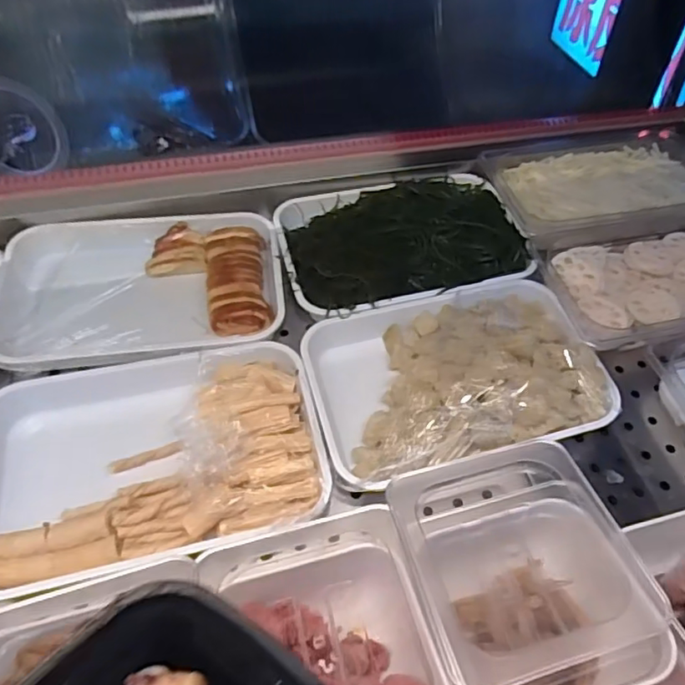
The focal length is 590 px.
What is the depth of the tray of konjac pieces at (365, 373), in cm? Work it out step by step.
Edges: (322, 433), (597, 357)
Real size ~ 29.2 cm
Apparent size = sqrt((597 - 322)**2 + (433 - 357)**2) = 285 px
Depth = focal length * real size / apparent size = 590 * 29.2 / 285 = 60.4 cm
